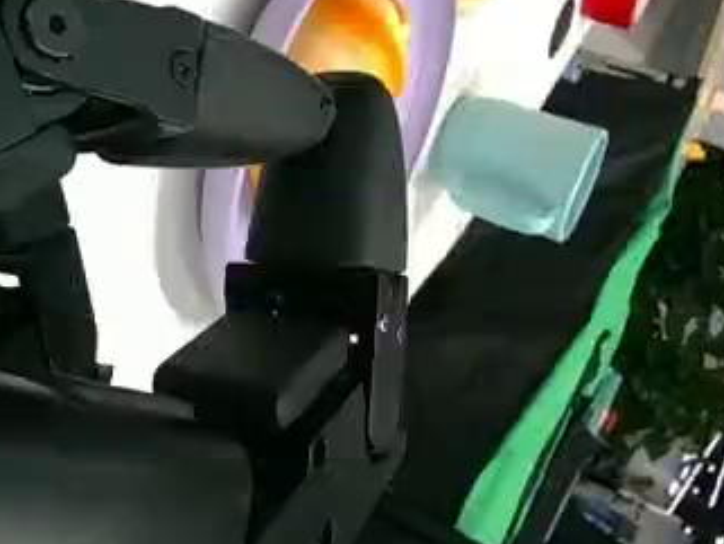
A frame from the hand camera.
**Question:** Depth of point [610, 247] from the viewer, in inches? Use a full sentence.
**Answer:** Point [610, 247] sits 43.5 inches from the camera.

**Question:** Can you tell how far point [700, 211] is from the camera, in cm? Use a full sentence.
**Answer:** Point [700, 211] is at a depth of 401.0 centimetres.

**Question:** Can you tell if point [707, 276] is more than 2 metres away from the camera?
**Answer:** Yes

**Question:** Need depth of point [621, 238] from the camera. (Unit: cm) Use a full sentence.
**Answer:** Seen from the camera, point [621, 238] lies at a depth of 111.3 centimetres.

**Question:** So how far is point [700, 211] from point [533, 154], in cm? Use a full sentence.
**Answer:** The distance of point [700, 211] from point [533, 154] is about 370.3 centimetres.

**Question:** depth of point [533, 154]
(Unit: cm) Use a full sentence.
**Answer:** Point [533, 154] appears at a camera distance of 56.8 centimetres.

